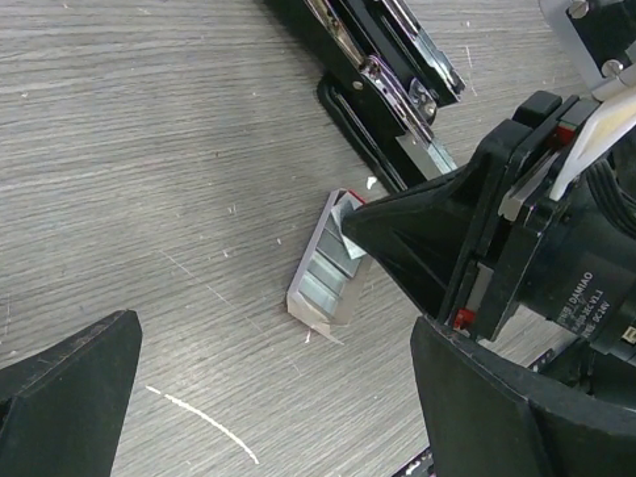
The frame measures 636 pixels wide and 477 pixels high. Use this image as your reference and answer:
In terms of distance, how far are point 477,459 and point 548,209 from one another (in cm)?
10.9

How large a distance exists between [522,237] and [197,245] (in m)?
0.142

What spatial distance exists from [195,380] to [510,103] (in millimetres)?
352

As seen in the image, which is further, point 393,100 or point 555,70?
point 555,70

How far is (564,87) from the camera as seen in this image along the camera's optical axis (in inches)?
20.38

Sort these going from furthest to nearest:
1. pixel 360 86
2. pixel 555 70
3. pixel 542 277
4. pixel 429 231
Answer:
1. pixel 555 70
2. pixel 360 86
3. pixel 429 231
4. pixel 542 277

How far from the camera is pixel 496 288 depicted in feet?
0.682

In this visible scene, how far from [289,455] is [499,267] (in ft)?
0.518

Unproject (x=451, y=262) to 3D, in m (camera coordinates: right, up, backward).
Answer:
(0.061, -0.011, -0.242)

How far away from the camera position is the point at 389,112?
298mm

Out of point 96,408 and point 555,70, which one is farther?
point 555,70

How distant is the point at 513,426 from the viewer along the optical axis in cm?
8.5

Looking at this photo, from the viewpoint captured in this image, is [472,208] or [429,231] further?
[429,231]

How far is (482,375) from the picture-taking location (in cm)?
9.9

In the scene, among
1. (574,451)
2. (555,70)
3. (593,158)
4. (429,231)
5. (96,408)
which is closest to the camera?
(574,451)

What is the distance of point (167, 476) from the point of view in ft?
0.753

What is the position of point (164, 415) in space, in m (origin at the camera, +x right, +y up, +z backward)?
(-0.071, -0.082, -0.230)

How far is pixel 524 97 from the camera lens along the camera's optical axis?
464 millimetres

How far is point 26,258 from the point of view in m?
0.194

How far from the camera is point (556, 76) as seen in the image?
0.507m

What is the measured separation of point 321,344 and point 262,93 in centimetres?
14.3

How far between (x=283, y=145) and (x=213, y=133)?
4.3 cm

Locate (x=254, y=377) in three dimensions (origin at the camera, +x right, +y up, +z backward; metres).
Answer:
(-0.033, -0.073, -0.264)
